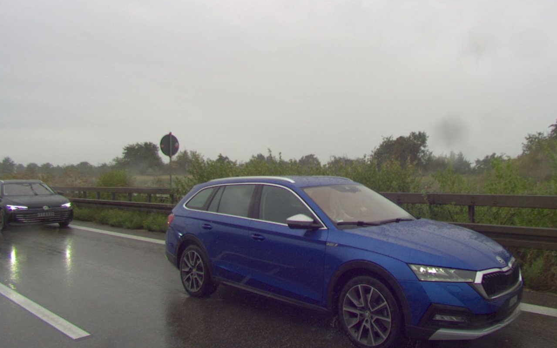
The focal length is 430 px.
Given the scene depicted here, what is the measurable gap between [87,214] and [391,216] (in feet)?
45.8

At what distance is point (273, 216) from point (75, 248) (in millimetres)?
7064

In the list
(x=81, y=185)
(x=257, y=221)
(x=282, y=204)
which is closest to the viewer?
(x=282, y=204)

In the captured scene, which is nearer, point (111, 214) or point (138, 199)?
point (111, 214)

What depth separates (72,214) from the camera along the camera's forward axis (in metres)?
16.9

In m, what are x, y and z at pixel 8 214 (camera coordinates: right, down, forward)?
(-7.92, 1.16, 13.61)

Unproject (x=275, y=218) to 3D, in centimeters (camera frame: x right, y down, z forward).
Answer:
(-2, 43, 432)

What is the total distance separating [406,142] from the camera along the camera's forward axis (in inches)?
2991

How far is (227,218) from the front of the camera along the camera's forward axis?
5.05 m

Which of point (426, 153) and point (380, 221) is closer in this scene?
point (380, 221)

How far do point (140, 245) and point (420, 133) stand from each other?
240 ft

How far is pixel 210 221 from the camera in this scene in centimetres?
527

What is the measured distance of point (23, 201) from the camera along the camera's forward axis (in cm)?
1386

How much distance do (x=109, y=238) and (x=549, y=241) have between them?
10.1 metres

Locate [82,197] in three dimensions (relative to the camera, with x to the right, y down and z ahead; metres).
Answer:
(-7.80, 0.92, 18.26)

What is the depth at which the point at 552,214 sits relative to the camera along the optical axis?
651 cm

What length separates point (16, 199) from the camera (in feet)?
45.6

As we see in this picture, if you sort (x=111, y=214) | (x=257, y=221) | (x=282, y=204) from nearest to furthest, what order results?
1. (x=282, y=204)
2. (x=257, y=221)
3. (x=111, y=214)

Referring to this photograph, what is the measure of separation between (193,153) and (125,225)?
11.3 feet

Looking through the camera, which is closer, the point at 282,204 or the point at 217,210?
the point at 282,204

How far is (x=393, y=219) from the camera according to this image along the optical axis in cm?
462

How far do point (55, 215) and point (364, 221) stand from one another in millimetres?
12510

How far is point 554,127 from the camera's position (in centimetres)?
6339
